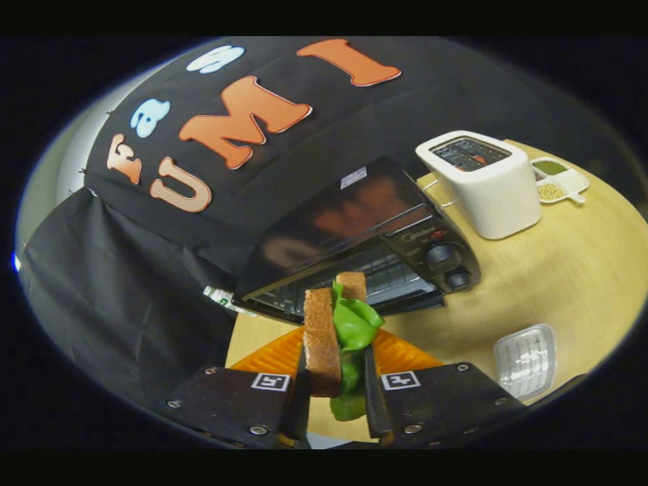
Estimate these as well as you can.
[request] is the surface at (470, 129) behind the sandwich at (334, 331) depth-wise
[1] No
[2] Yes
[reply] 2
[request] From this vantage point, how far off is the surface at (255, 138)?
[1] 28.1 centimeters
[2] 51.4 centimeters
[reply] 2
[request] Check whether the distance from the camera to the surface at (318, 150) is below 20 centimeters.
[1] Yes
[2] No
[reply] 2
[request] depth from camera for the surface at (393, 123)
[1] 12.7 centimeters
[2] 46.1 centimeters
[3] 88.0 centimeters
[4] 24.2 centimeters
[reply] 2
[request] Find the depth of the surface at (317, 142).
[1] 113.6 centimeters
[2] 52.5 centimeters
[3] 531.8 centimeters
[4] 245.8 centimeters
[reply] 2
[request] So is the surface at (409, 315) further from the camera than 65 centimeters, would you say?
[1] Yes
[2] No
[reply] 2
